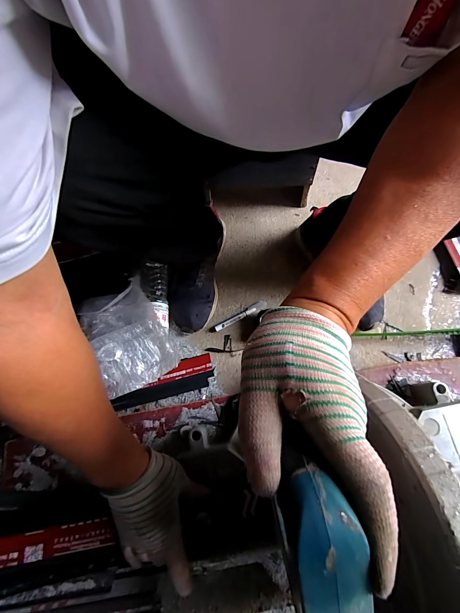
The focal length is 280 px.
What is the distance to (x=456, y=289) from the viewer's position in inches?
23.75

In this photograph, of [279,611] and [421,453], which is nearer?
[421,453]

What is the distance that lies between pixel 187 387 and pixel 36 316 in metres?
0.36

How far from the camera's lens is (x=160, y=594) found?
0.43 metres

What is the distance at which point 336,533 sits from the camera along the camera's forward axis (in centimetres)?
12.5

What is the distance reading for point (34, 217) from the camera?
17.9cm

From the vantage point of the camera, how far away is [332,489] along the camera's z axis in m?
0.14

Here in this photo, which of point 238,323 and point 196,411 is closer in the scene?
point 196,411

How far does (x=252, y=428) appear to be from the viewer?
16.0cm

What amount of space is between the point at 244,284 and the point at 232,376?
0.21m

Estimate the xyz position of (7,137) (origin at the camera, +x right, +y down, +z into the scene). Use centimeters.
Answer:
(-11.4, -8.6, 15.0)

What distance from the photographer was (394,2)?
0.541ft

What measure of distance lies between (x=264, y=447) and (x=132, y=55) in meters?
0.24

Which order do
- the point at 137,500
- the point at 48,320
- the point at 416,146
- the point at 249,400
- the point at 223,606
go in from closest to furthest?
1. the point at 249,400
2. the point at 416,146
3. the point at 48,320
4. the point at 137,500
5. the point at 223,606

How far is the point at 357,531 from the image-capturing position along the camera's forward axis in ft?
0.41

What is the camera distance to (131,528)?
32.7 centimetres

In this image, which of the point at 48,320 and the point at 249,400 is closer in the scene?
the point at 249,400

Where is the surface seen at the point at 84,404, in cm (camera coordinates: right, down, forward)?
(-13.4, 9.2, 25.9)

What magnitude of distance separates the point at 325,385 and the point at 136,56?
0.721 feet

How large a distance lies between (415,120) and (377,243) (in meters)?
0.10

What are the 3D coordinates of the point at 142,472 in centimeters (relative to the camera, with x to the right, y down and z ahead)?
(-10.3, 20.0, 32.8)

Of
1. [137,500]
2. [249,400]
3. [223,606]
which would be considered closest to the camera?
[249,400]

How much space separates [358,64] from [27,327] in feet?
1.01
